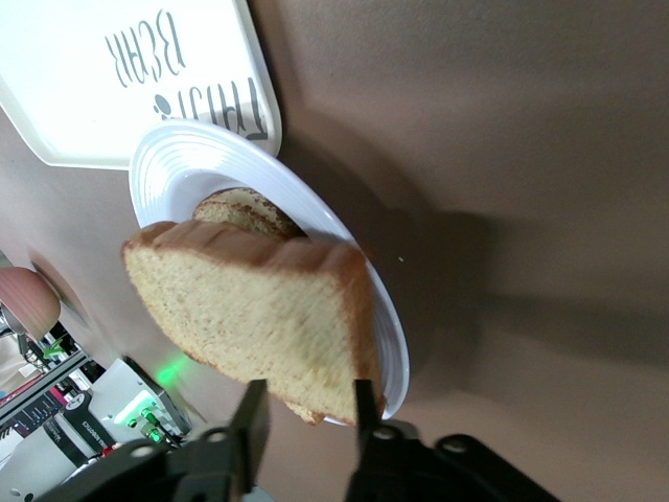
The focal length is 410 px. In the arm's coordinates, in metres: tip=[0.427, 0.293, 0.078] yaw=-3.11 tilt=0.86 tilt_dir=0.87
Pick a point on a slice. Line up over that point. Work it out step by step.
Slice: pixel (254, 305)
Going straight down, the gripper lands at: (337, 368)
Gap right in the image ≈ -0.040 m
Gap up in the image ≈ 0.019 m
Image right, in the arm's axes = (cos(yaw), sin(yaw)) = (cos(-3.11), sin(-3.11)) = (-1.000, -0.032)
Image up, in the arm's axes = (-sin(yaw), cos(yaw)) = (0.032, -1.000)
Move = gap right × image right + gap up × image up = -0.040 × (-1.000, -0.032) + 0.019 × (0.032, -1.000) = (0.041, -0.018) m
Target = tip + move = (0.427, 0.293) + (0.041, -0.018) = (0.468, 0.275) m
Length of the move = √(0.041² + (-0.018)²) = 0.045 m
Lined up to begin with (within 0.02 m)? 0.045 ≥ 0.02, so no
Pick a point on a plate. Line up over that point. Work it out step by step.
Plate: pixel (184, 161)
Going straight down, the gripper lands at: (337, 368)
Gap right in the image ≈ -0.124 m
Gap up in the image ≈ 0.048 m
Image right, in the arm's axes = (cos(yaw), sin(yaw)) = (cos(-3.11), sin(-3.11)) = (-1.000, -0.032)
Image up, in the arm's axes = (-sin(yaw), cos(yaw)) = (0.032, -1.000)
Move = gap right × image right + gap up × image up = -0.124 × (-1.000, -0.032) + 0.048 × (0.032, -1.000) = (0.126, -0.044) m
Target = tip + move = (0.427, 0.293) + (0.126, -0.044) = (0.553, 0.249) m
Length of the move = √(0.126² + (-0.044)²) = 0.133 m
Lined up to begin with (within 0.02 m)? 0.133 ≥ 0.02, so no
